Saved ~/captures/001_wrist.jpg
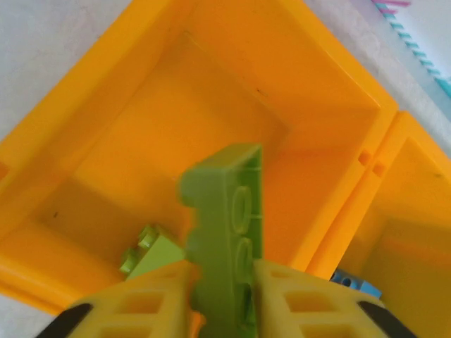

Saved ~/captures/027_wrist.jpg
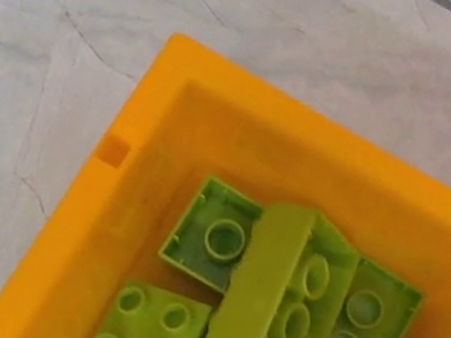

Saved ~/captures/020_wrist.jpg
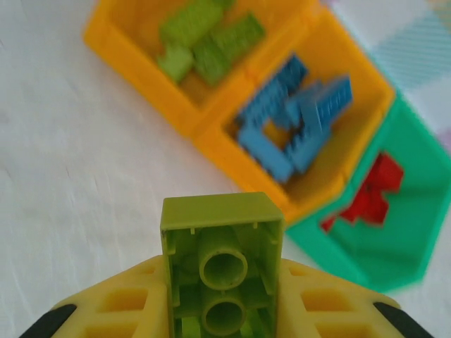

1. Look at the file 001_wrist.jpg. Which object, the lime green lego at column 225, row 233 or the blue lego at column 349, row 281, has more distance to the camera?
blue lego
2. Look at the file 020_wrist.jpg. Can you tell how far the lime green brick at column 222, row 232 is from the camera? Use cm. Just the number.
7.7
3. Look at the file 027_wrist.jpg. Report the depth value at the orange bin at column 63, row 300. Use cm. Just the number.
14.8
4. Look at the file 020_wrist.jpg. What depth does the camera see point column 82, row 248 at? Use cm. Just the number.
22.4
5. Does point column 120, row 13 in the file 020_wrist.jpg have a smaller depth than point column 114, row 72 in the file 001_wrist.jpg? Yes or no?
no
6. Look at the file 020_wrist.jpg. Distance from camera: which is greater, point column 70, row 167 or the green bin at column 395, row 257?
green bin at column 395, row 257
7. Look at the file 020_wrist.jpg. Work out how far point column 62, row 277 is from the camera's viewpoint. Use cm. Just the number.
21.6
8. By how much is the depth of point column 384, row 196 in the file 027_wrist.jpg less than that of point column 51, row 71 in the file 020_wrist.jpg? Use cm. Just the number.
8.7
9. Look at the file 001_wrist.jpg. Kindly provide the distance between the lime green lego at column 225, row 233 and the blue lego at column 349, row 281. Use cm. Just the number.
16.8
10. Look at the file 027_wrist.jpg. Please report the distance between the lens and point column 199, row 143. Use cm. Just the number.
18.2
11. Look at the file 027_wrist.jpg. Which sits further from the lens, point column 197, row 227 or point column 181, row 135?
point column 197, row 227
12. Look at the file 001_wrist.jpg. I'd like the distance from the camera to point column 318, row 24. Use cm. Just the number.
12.0
